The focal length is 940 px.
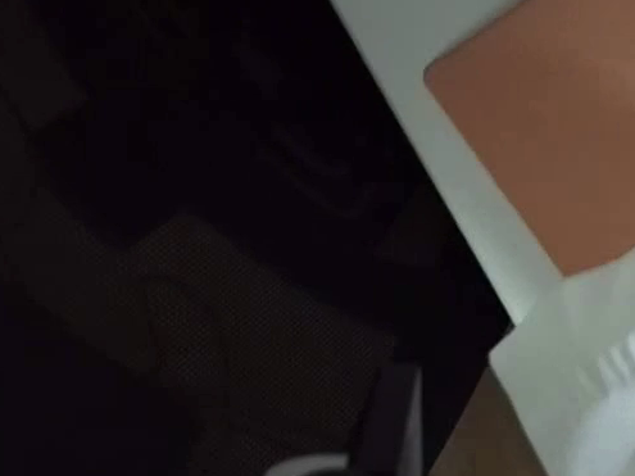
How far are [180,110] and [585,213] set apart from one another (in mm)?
346

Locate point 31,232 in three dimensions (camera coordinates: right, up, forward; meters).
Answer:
(-0.143, 0.001, 0.521)

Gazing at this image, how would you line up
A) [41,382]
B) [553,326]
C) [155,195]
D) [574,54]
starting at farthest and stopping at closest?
1. [155,195]
2. [41,382]
3. [574,54]
4. [553,326]

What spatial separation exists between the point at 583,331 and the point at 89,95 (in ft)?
1.325

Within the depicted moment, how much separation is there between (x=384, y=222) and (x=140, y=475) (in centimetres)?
19.2

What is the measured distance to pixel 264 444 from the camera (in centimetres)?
53.0

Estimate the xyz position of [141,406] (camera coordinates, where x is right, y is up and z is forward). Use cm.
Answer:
(-9.1, -9.0, 52.3)

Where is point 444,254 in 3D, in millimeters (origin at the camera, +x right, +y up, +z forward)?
(75, -10, 554)

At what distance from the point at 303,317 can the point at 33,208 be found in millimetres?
149

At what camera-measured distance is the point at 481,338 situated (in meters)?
0.526

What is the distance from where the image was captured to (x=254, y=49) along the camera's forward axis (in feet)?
1.837

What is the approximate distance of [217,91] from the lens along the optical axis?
21.86 inches

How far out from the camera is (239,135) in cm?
55.8

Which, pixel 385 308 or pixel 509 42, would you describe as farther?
pixel 385 308

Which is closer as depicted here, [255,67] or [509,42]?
[509,42]

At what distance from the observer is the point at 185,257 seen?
546mm

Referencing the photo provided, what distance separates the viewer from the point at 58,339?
0.516m

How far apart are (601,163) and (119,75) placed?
0.360m

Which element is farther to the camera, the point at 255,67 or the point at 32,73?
the point at 255,67

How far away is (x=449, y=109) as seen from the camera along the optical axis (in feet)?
0.814

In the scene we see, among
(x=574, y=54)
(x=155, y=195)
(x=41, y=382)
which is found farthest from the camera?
(x=155, y=195)

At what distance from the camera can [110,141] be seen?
539 millimetres

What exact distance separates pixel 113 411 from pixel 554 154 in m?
0.342
